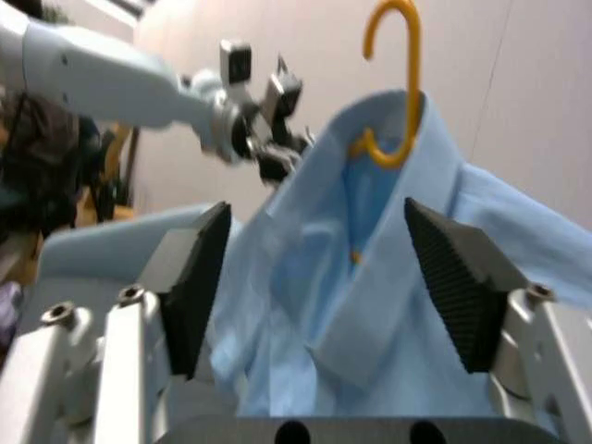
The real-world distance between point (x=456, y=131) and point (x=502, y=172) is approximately 4.7 in.
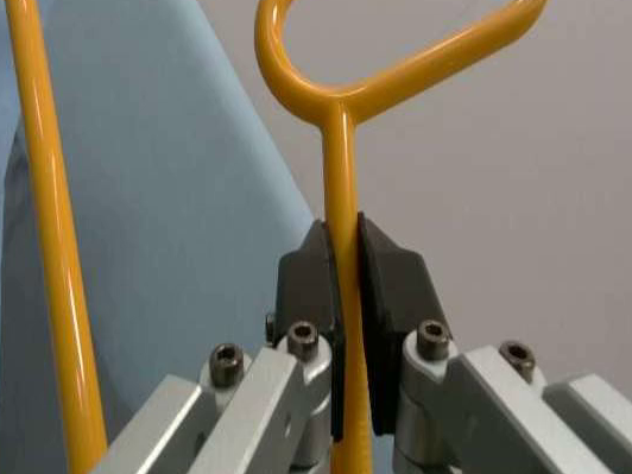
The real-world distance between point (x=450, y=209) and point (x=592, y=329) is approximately 9.9 in.
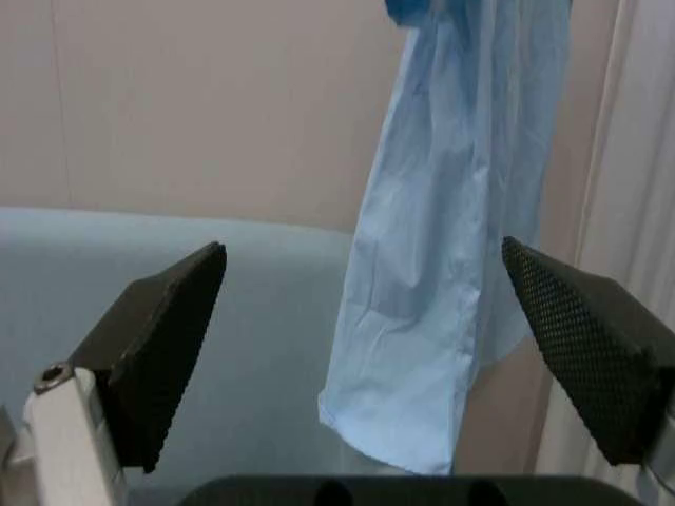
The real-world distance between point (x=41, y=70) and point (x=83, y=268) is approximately 11.2 in.
